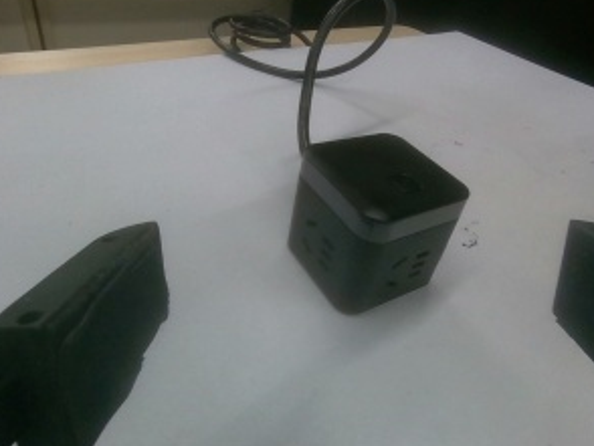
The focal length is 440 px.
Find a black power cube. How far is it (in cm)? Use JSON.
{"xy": [380, 200], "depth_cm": 17.4}
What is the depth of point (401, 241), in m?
0.181
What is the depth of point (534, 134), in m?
0.406
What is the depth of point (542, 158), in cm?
36.8
